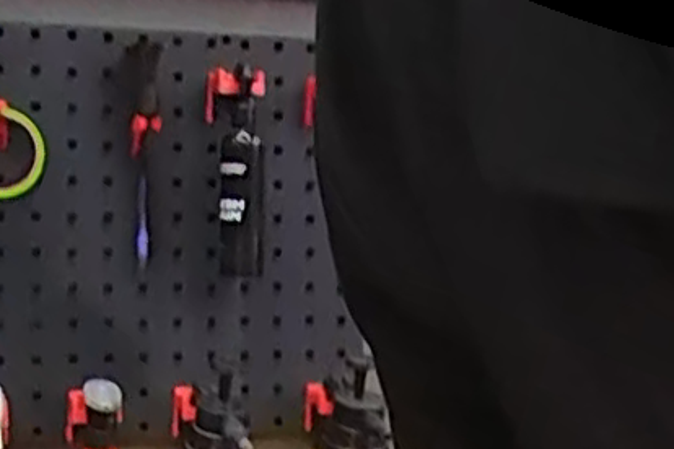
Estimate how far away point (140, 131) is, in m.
1.04
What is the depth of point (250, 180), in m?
1.01
